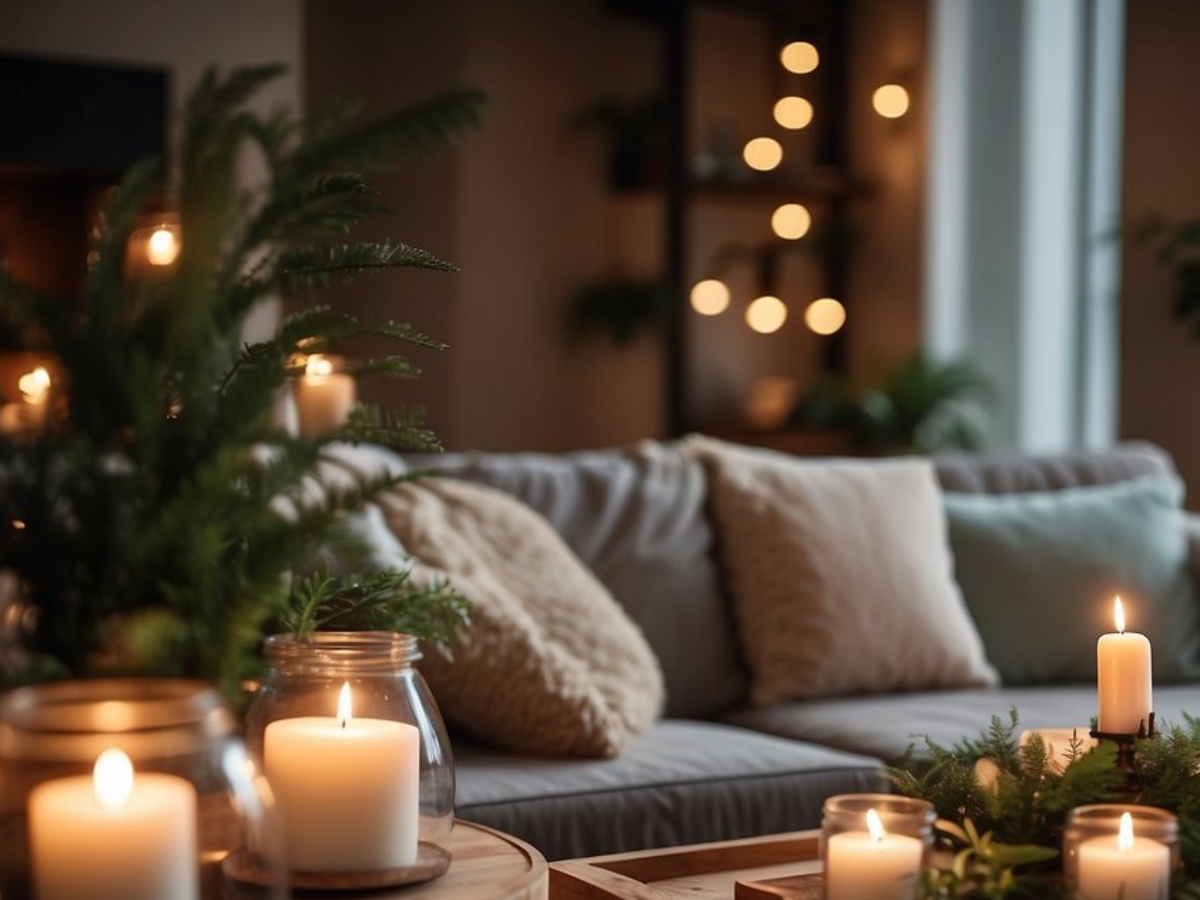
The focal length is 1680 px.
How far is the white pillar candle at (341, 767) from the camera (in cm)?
134.3
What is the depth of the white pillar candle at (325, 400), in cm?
309.6
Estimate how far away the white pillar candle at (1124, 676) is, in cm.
161.4
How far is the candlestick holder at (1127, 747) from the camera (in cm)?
161.9
